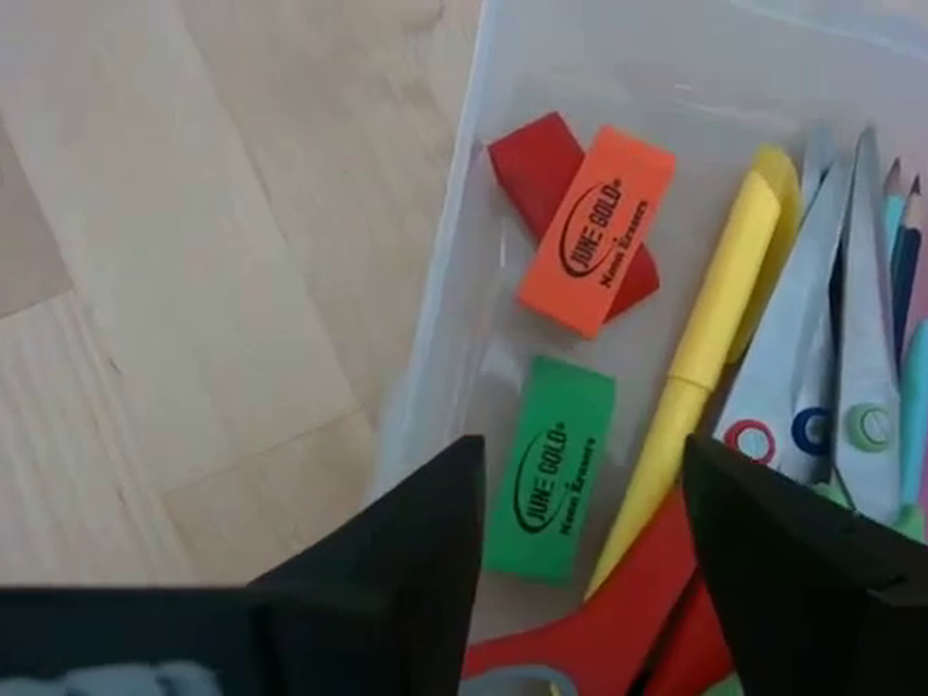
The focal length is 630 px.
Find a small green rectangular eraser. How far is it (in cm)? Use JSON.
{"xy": [540, 511], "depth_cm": 13.7}
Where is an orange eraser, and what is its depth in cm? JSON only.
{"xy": [608, 209], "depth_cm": 13.8}
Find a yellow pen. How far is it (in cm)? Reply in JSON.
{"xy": [727, 283], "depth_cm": 14.7}
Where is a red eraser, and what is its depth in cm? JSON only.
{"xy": [534, 155], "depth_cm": 14.6}
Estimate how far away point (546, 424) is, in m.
0.139
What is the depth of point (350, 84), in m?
0.155
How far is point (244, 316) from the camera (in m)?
0.145
